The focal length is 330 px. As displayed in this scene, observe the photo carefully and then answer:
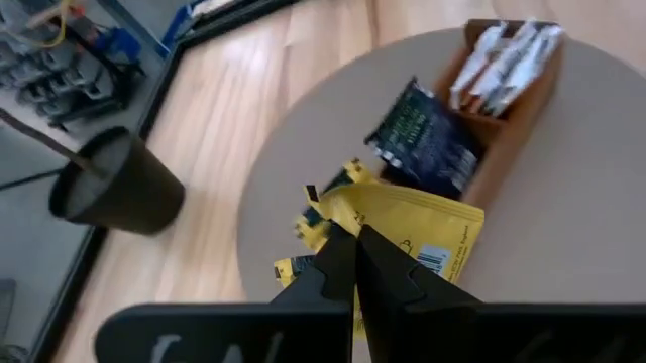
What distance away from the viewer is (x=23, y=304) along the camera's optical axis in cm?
190.2

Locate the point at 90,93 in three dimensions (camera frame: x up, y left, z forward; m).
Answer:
(0.742, 1.911, 2.625)

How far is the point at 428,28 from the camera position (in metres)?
0.392

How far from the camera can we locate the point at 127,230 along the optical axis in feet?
1.247

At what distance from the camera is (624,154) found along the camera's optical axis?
0.770 feet

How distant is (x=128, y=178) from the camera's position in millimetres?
338

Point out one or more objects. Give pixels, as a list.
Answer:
- yellow tea sachet [410,231]

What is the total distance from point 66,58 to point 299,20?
8.975 feet

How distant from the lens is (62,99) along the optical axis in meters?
2.726

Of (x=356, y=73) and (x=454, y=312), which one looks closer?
(x=454, y=312)

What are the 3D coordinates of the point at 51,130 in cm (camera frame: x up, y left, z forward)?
(51.8, 262.7, 310.0)

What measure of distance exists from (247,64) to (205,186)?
0.229m

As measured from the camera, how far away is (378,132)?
23.1 cm

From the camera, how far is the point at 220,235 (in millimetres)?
361

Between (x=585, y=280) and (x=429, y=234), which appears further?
(x=585, y=280)

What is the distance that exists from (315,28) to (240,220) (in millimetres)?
319

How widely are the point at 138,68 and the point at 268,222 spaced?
3244mm

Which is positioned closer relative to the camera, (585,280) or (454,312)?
(454,312)
